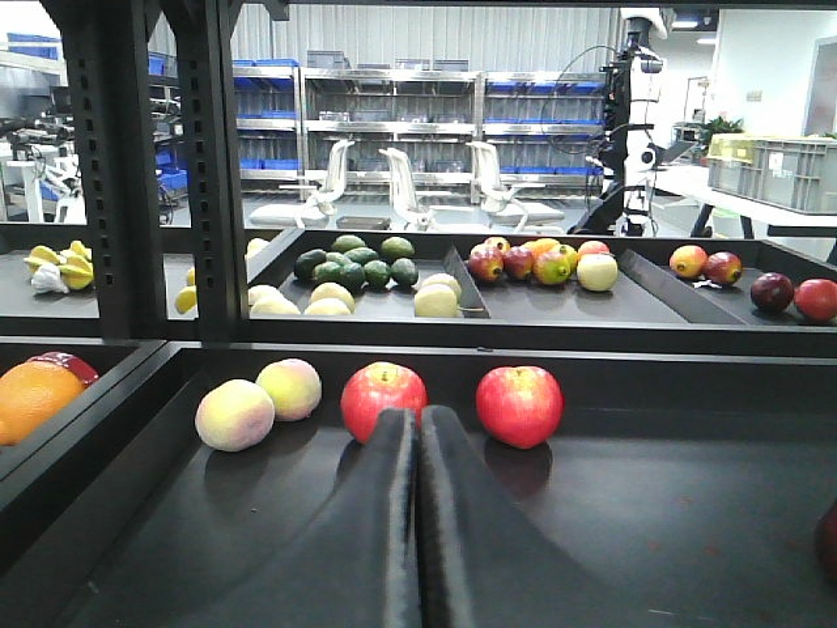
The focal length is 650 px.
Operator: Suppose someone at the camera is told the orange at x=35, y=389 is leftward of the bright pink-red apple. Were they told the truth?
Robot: yes
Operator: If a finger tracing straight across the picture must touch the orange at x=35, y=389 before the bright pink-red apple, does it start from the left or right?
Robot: left
